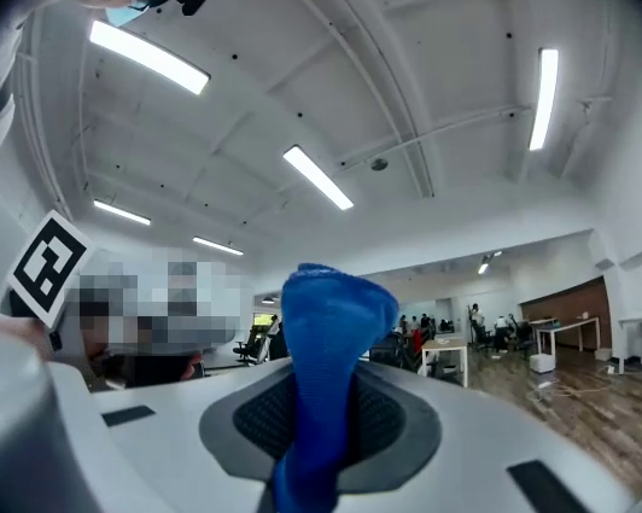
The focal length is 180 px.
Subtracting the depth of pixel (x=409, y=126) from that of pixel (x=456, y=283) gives 10.8 feet.
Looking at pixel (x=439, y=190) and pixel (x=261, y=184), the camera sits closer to pixel (x=439, y=190).
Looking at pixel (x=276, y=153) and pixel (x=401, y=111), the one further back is pixel (x=276, y=153).
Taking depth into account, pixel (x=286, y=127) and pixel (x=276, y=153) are 1.7 feet apart.
